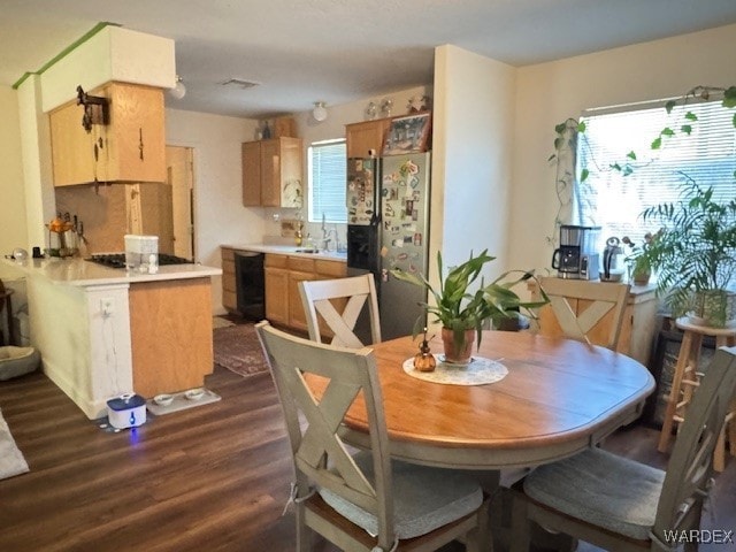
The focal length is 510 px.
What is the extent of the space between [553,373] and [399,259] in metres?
2.28

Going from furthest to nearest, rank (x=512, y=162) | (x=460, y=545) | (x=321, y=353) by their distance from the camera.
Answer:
1. (x=512, y=162)
2. (x=460, y=545)
3. (x=321, y=353)

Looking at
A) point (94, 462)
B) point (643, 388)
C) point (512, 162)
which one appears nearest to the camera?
point (643, 388)

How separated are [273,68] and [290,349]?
3.36 metres

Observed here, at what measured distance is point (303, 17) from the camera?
2.97 m

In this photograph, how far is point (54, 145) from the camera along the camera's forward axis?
13.9 feet

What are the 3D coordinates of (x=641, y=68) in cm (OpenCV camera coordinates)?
(183, -139, 338)

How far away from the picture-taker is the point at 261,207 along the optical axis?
6.53m

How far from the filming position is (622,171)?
3498 millimetres

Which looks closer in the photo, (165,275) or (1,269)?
(165,275)

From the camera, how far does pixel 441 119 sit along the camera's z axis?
137 inches

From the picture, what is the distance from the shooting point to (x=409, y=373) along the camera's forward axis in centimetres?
178

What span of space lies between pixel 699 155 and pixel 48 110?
4.88 meters

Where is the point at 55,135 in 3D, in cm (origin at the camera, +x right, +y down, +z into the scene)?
(-259, -117, 419)

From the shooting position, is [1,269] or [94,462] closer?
[94,462]

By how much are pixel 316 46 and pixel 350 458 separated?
3.01 m

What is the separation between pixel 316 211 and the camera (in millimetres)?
5965

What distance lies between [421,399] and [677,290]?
211cm

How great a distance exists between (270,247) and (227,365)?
1.93 m

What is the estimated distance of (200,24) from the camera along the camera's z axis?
3092 millimetres

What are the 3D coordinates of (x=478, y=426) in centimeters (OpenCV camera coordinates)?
(30, 40, 137)

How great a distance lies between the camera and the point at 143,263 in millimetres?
3455
